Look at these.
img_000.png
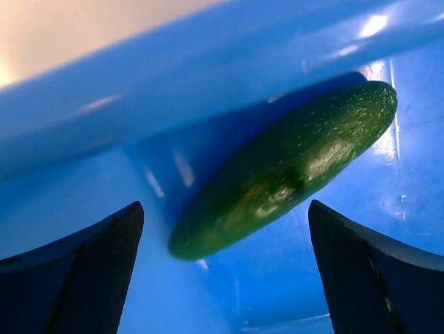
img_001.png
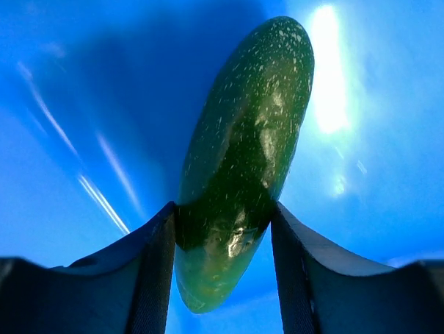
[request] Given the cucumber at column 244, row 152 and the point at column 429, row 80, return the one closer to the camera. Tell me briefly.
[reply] The cucumber at column 244, row 152, it seems.
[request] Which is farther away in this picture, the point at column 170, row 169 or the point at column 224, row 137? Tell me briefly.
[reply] Looks like the point at column 170, row 169.
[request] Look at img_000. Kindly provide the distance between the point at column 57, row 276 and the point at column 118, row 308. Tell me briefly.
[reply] Somewhere around 4.9 centimetres.
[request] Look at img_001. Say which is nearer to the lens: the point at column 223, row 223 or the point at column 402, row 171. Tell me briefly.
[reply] Closer: the point at column 223, row 223
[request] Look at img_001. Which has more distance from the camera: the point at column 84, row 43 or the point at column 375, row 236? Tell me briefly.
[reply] It's the point at column 375, row 236.
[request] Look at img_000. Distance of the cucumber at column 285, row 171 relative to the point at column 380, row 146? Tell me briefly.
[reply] The distance is about 7.6 centimetres.
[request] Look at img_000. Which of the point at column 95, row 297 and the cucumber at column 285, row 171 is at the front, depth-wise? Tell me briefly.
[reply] The point at column 95, row 297 is nearer.
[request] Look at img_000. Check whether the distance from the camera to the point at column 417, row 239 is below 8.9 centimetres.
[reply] no
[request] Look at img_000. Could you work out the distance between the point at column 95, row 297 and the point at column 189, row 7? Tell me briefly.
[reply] Straight line: 13.6 centimetres.
